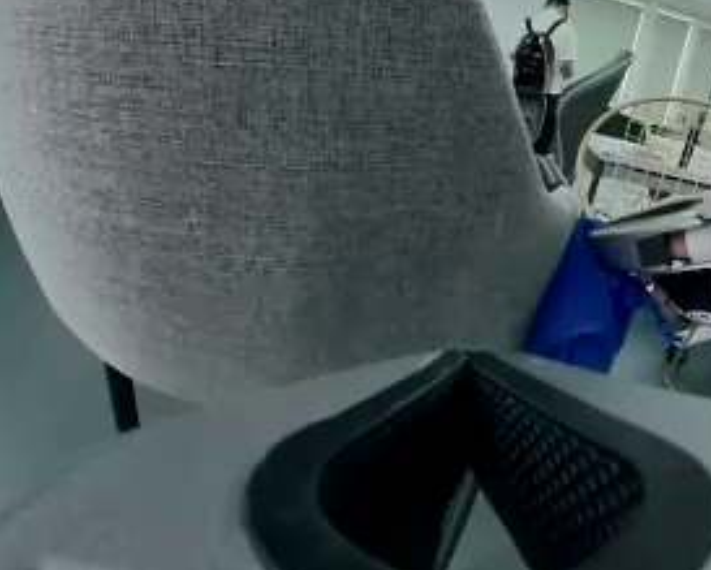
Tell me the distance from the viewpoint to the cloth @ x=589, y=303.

24 centimeters

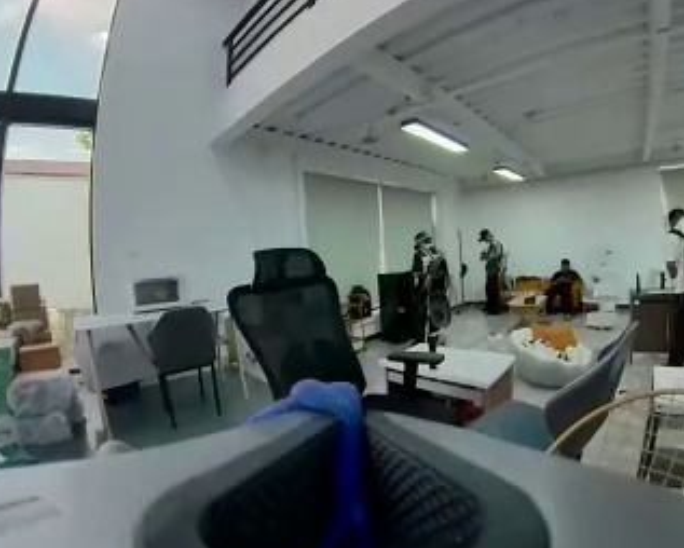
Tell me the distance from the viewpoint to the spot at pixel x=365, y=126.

358 centimeters

